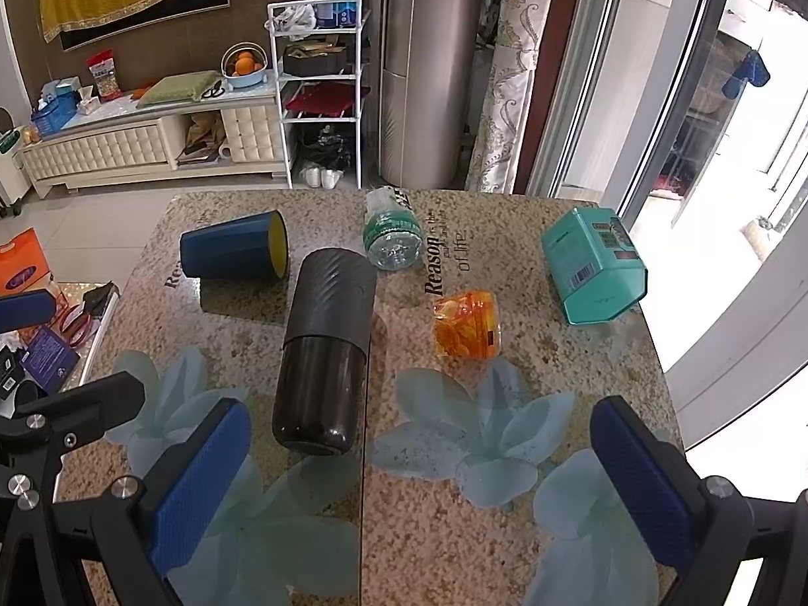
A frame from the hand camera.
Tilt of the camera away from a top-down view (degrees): 37
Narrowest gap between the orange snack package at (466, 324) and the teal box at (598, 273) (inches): 3.1
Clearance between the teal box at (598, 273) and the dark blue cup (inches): 11.0
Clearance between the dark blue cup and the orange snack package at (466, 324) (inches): 6.4
